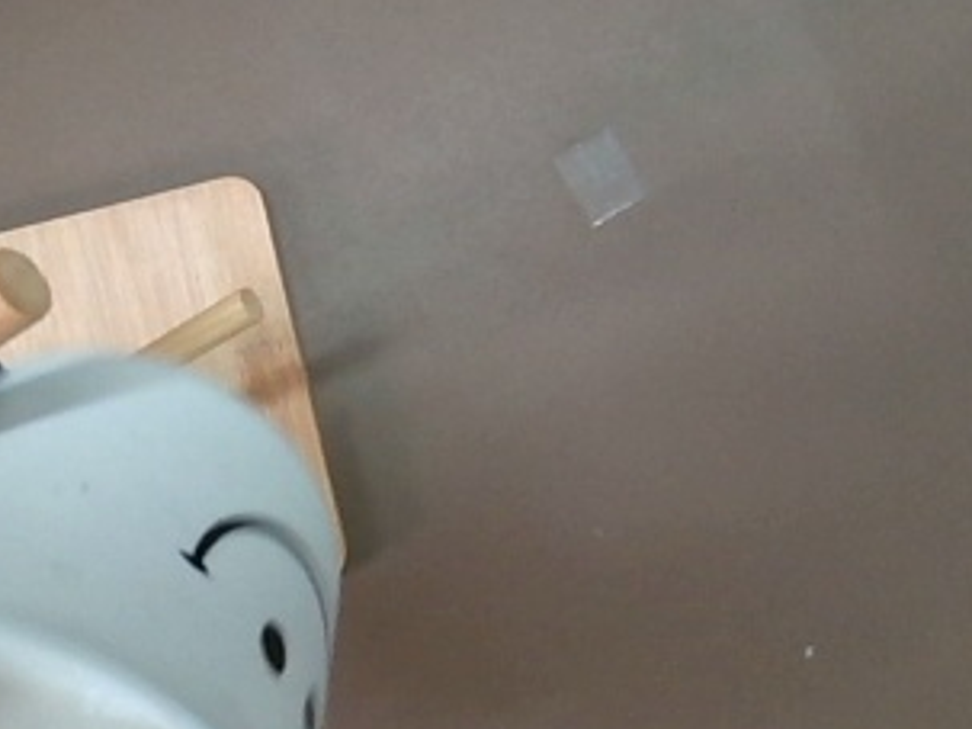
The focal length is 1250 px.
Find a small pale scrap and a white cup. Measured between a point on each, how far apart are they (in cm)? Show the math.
Small pale scrap: pixel (595, 168), depth ≈ 46.5 cm
White cup: pixel (88, 592), depth ≈ 15.7 cm
Gap in the image plane ≈ 16.5 cm
Depth gap = 46.5 − 15.7 = 30.8 cm
Distance = √(gap in the image plane² + depth gap²) = √(16.5² + 30.8²) = 34.9 cm
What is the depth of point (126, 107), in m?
0.476
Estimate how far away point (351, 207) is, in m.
0.472
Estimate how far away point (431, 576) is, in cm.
47.5
